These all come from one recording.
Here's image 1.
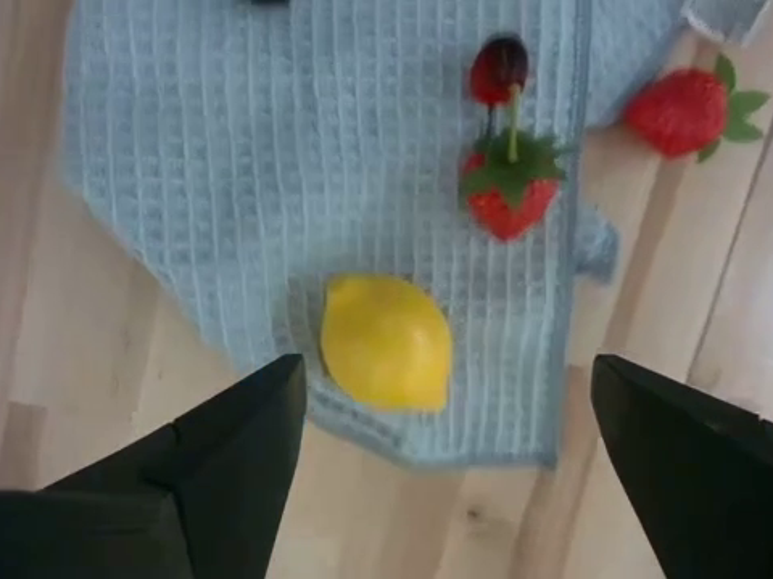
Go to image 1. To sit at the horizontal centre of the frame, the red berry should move left.
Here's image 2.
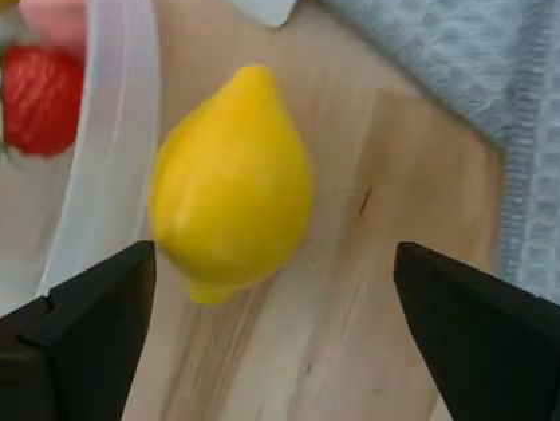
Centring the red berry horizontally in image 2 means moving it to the right.
